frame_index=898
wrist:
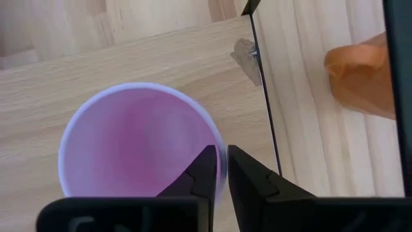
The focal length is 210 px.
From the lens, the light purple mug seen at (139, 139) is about 15.7 cm away.
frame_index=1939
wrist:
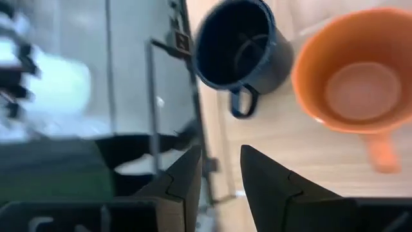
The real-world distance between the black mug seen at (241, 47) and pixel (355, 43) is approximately 14.2 cm.
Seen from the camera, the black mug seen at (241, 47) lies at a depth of 29.2 cm.
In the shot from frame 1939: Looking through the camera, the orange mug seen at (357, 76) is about 21.4 cm away.
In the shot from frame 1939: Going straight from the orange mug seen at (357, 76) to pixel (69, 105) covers 284.7 cm.
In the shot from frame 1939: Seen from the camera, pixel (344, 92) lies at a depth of 22.1 cm.
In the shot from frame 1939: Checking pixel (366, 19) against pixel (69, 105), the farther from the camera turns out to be pixel (69, 105).
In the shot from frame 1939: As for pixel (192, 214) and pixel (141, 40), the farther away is pixel (141, 40).
